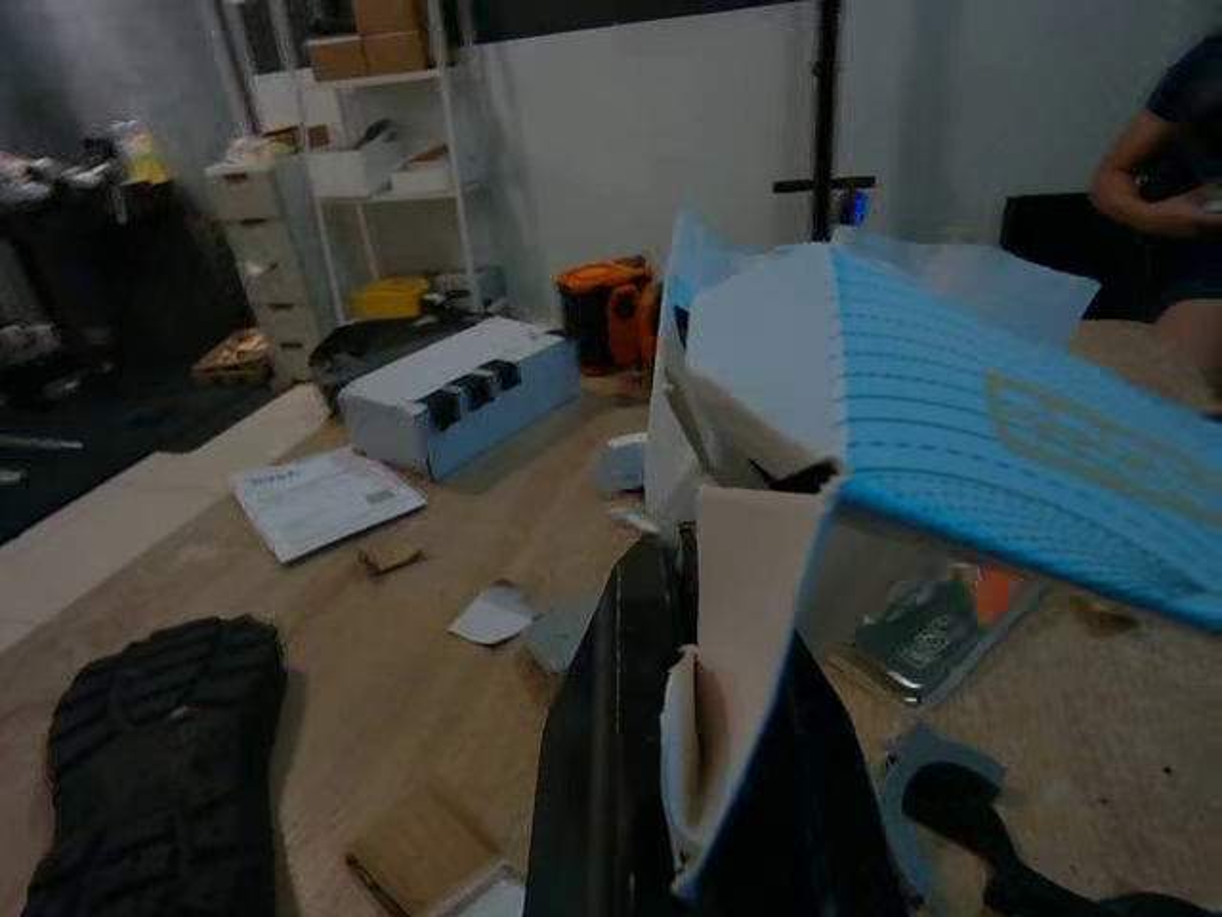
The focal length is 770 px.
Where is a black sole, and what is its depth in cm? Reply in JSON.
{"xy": [163, 726], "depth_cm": 33.1}
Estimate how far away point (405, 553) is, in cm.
46.9
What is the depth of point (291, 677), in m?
0.387
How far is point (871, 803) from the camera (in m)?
0.069
